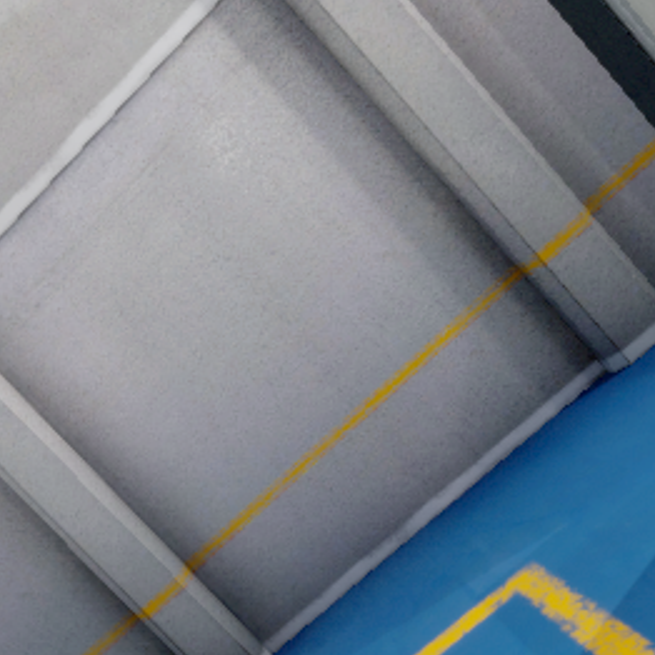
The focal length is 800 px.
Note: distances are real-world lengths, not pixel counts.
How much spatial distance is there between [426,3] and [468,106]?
83 cm

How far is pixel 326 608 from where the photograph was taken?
256 inches

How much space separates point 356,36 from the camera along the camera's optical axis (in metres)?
6.36

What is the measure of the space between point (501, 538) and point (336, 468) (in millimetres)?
1513

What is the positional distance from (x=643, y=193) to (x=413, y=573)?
3.26 metres

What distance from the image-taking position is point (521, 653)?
13.6ft

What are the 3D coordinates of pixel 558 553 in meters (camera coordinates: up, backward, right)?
(-1.34, -4.83, 1.31)

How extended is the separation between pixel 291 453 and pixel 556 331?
220 centimetres

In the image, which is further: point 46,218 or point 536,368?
point 536,368

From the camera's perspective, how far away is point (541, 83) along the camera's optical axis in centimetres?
677

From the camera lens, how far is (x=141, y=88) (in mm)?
6373

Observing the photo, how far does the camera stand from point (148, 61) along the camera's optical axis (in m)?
6.38

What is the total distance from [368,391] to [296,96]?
2.25 metres

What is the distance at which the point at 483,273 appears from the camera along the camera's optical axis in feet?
22.0

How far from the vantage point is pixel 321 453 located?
6.51 meters

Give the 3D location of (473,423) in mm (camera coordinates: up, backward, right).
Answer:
(-809, -6675, 1107)

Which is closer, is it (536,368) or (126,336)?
(126,336)

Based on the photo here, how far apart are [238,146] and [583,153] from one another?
252 cm

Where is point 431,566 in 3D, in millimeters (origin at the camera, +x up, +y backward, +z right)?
(-1742, -5840, 741)

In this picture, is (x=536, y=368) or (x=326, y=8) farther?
(x=536, y=368)

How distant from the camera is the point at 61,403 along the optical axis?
6.23 meters
